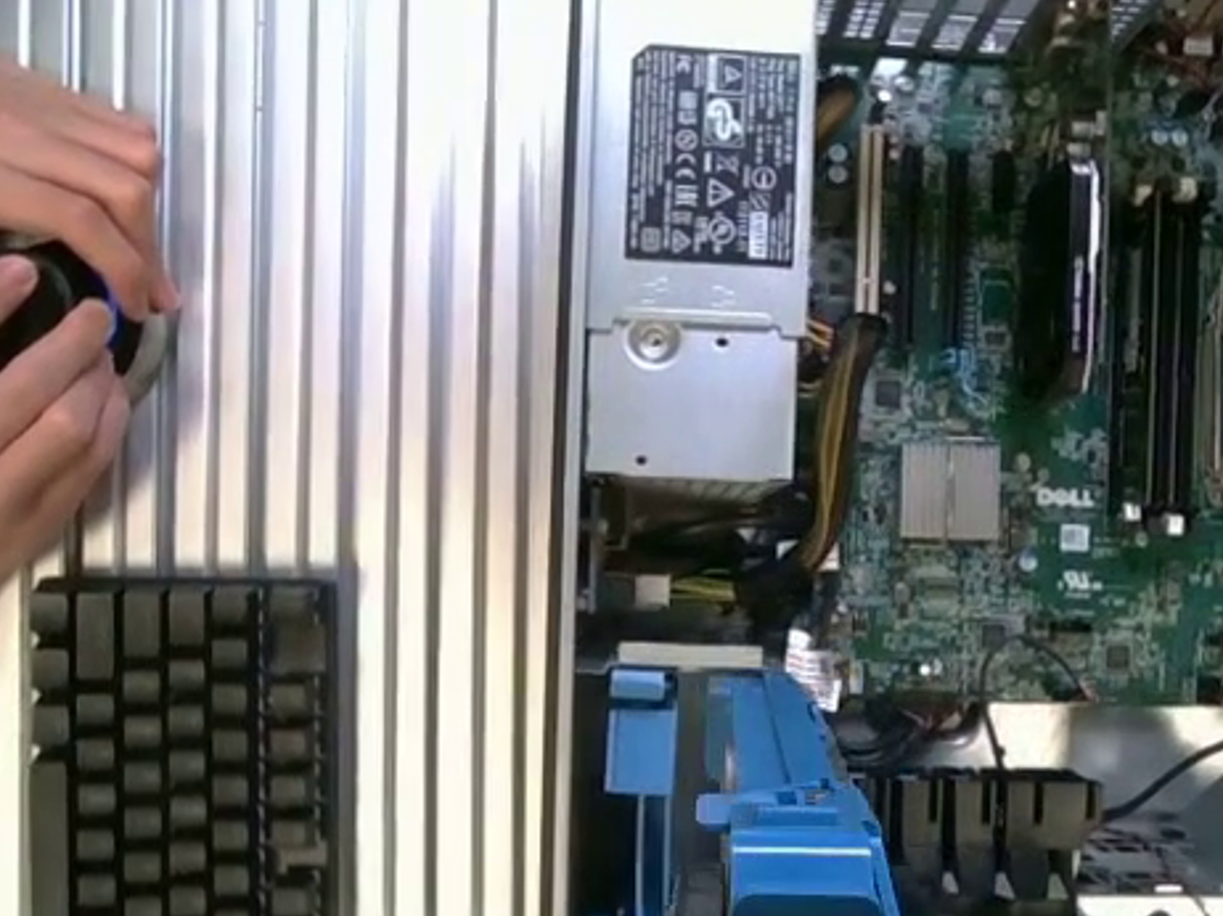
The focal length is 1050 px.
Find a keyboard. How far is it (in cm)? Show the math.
Pixel: (186, 697)
Edge pixels: (33, 885), (335, 882)
Size in the image = √((335 − 33)² + (885 − 882)²) = 302 px
Physical size ≈ 12.2 cm
Depth = focal length × physical size ÷ size in the image = 1050 × 12.2 ÷ 302 = 42.4 cm
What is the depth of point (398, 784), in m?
0.48
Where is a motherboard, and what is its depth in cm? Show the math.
Pixel: (1158, 467)
Edge pixels: (1143, 59), (1143, 702)
Size in the image = 702 − 59 = 643 px
Physical size ≈ 29.3 cm
Depth = focal length × physical size ÷ size in the image = 1050 × 29.3 ÷ 643 = 47.8 cm
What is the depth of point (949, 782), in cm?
39.7
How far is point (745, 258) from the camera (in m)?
0.31
